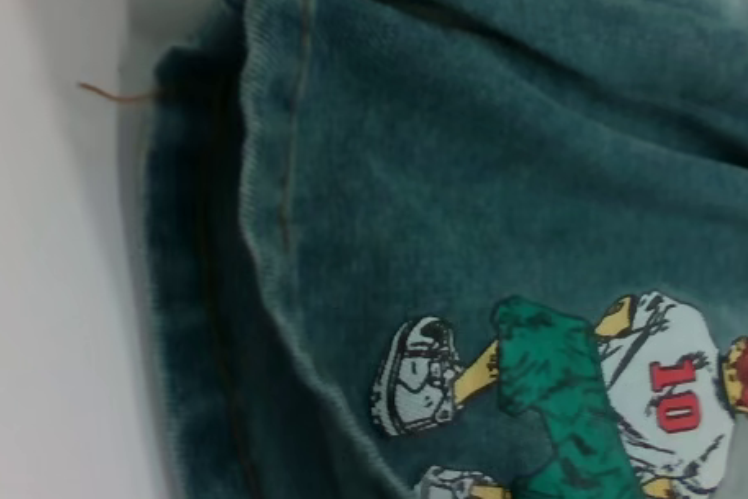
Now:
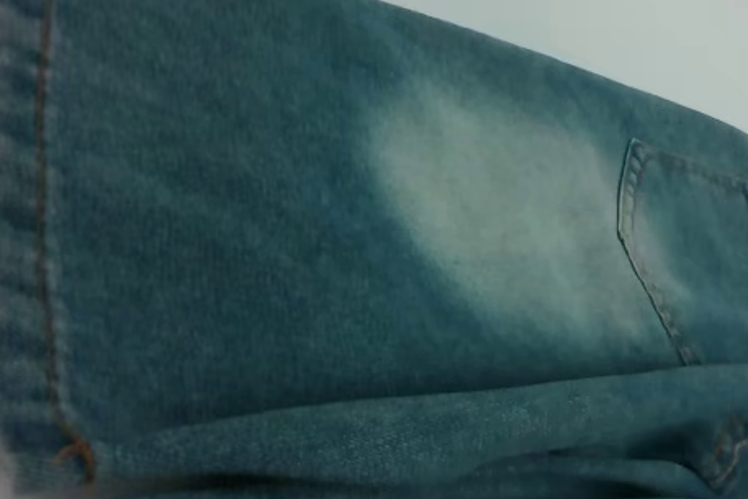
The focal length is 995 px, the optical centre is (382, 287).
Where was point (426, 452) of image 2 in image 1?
[592, 40]
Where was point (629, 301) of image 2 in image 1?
out of view
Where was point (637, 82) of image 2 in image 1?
out of view
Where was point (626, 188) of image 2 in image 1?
out of view
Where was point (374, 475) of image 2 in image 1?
[539, 45]
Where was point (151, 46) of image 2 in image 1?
out of view
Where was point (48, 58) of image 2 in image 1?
out of view
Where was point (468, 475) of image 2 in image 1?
[619, 89]
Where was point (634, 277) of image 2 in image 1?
out of view
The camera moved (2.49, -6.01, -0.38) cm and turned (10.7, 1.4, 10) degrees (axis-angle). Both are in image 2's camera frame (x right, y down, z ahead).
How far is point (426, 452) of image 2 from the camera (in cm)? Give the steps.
Match in image 1: (592, 40)
Lens distortion: small
Corrected for the turn = (592, 40) rotated by (-10.7, -1.4, -10) degrees = (532, 201)
Shift in y = 201 − 452 = -251 px
Pixels from centre = 201 − 287 = -86 px
Depth = (focal length × move down − pixels from centre × move ahead) / shift = (995 × (-6.01) − (-86) × (-0.38)) / (-251) = (-5979.95 − 32.68) / (-251) = -6012.63 / (-251) = 24.0 cm
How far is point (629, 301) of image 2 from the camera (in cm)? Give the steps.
Match in image 1: out of view, so can't triangulate
Depth by eye ≈ 37.3 cm
